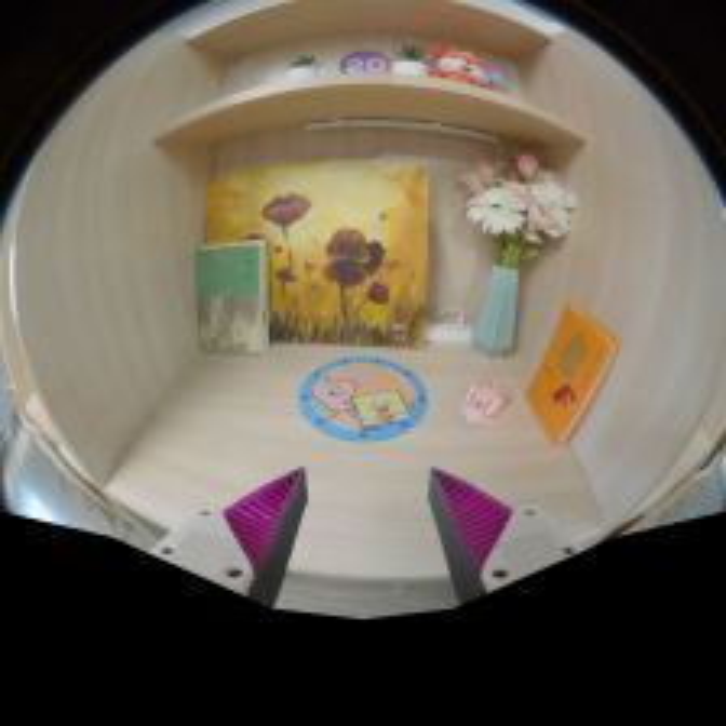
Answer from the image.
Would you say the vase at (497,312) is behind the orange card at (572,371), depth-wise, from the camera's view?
Yes.
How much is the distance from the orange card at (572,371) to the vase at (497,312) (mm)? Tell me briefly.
Around 212 millimeters.
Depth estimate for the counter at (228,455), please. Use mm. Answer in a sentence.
I'd say 362 millimeters.
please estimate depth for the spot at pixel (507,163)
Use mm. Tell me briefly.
452 millimeters from the camera.
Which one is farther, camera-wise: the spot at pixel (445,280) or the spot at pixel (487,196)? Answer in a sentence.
The farther one is the spot at pixel (445,280).
